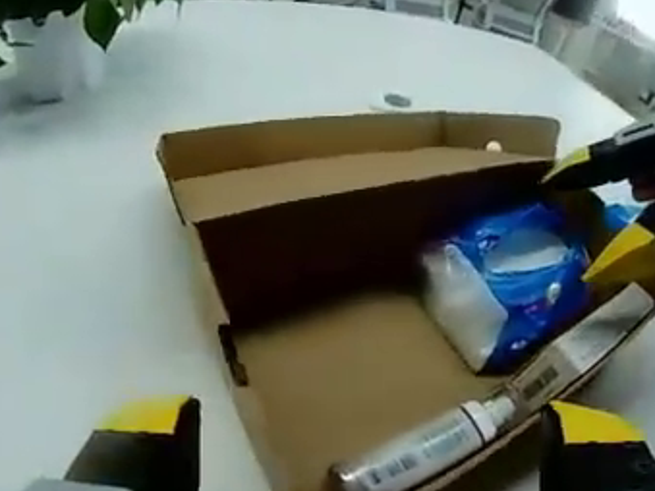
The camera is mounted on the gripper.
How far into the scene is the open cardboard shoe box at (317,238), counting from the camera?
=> Maybe 0.240 metres.
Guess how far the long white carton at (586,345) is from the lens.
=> 0.197 metres from the camera.
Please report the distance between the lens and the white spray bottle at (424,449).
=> Looks like 0.183 metres.
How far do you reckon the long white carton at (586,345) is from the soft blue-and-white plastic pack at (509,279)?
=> Roughly 0.068 metres.
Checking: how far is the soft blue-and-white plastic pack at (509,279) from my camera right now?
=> 0.243 metres or so.
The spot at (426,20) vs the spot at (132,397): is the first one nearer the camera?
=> nope
